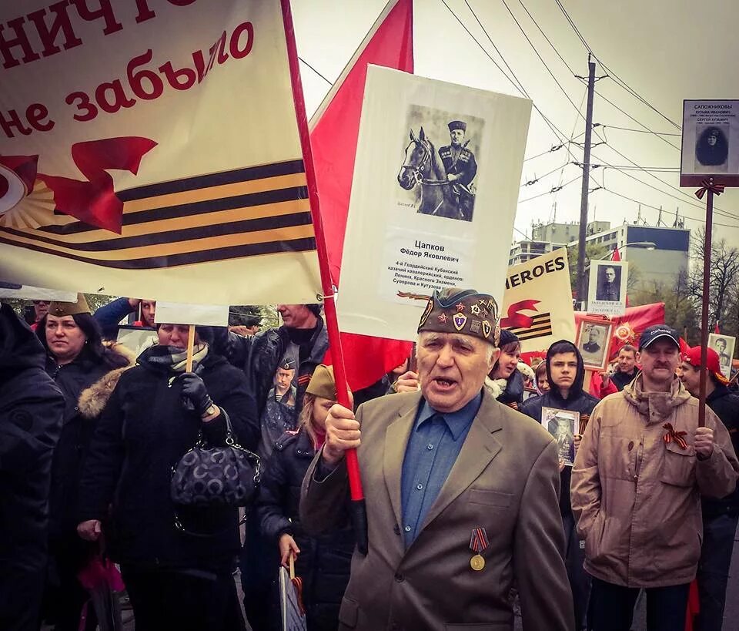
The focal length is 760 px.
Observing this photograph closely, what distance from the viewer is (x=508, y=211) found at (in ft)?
11.6

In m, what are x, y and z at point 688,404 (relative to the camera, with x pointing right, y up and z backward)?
(1.76, -0.49, -4.16)

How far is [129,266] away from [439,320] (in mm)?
1085

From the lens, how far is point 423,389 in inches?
104

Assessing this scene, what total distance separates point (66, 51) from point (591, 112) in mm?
23899

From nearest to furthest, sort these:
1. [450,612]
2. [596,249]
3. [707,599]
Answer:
[450,612] < [707,599] < [596,249]

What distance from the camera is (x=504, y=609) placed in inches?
95.7

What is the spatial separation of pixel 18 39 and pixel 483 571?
224 centimetres

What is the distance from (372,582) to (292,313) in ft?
8.66

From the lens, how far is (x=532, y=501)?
7.97 feet

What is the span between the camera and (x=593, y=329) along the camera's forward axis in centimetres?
979

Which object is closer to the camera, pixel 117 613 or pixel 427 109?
pixel 427 109

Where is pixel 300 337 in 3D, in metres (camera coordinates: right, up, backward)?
(-0.45, -0.14, -4.92)

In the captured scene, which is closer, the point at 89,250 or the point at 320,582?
the point at 89,250

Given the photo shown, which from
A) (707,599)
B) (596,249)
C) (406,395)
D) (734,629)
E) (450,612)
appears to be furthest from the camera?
(596,249)

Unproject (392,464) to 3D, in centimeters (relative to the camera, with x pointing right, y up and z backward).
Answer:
(8, -51, -257)

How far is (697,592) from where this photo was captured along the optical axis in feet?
13.6

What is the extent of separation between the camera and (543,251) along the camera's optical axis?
248 feet

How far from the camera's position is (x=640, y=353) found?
4.32 m

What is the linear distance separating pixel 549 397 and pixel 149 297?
365cm

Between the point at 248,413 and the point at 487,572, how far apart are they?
1.84 meters

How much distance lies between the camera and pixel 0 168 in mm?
2527

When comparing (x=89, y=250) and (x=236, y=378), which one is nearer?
(x=89, y=250)
